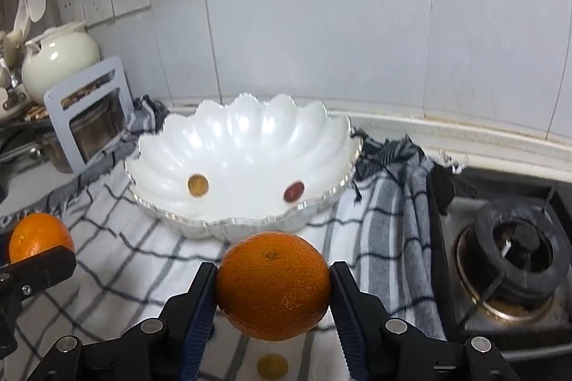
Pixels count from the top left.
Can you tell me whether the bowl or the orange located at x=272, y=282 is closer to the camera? The orange.
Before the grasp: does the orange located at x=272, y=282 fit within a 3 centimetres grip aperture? No.
